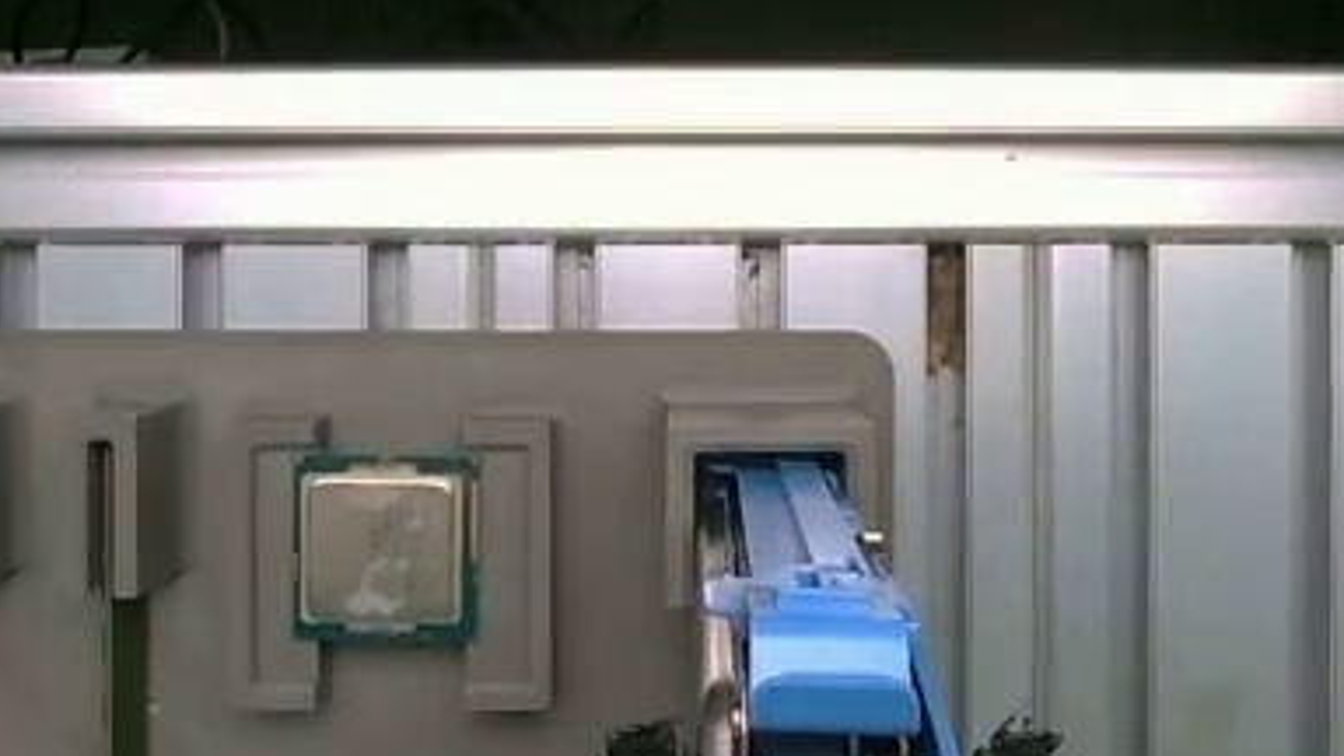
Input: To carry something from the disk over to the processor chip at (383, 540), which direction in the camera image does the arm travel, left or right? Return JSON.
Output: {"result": "left"}
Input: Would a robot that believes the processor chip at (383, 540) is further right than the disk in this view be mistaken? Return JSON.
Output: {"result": "yes"}
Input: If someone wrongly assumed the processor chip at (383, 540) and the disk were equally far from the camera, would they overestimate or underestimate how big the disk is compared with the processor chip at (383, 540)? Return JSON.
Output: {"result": "overestimate"}
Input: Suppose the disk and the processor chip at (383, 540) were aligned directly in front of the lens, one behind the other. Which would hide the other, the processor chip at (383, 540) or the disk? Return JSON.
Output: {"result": "the disk"}
